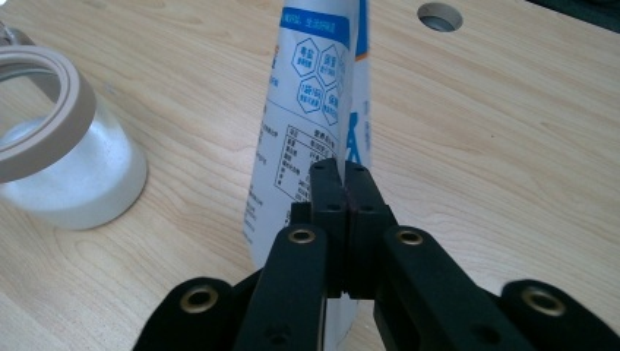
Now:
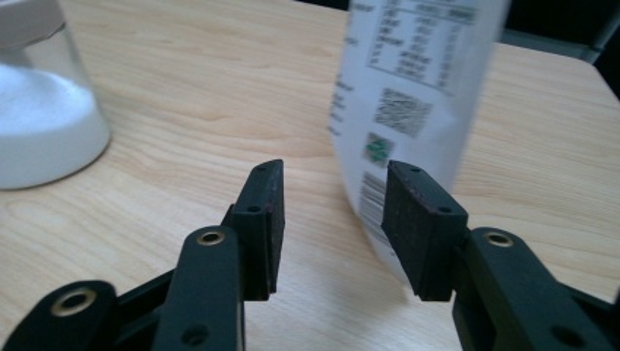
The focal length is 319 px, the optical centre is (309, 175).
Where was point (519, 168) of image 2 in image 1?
[523, 237]
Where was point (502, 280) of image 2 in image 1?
on the gripper
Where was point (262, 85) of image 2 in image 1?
hidden
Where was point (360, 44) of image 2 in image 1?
moved
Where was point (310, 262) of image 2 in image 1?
hidden
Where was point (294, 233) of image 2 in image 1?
hidden
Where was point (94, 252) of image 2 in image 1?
[142, 298]
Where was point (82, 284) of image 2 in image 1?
on the gripper
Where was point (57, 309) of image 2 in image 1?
on the gripper
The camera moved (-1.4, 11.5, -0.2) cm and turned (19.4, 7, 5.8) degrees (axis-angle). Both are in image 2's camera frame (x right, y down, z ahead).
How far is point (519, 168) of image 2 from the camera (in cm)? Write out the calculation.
In image 1: (523, 237)
Lens distortion: small
Corrected for the turn = (523, 237) rotated by (-19.4, -7, -5.8) degrees = (502, 329)
Disparity in y = 329 - 168 = 161 px
Pixels from centre = 329 - 175 = 154 px
Depth = (focal length * move down - pixels from centre * move ahead) / disparity = (319 * 11.5 - 154 * (-0.2)) / 161 = (3668.5 - (-30.8)) / 161 = 3699.3 / 161 = 23.0 cm
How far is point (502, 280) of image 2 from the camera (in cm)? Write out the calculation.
In image 1: it moves with the camera, so can't triangulate
Depth by eye: about 5.6 cm
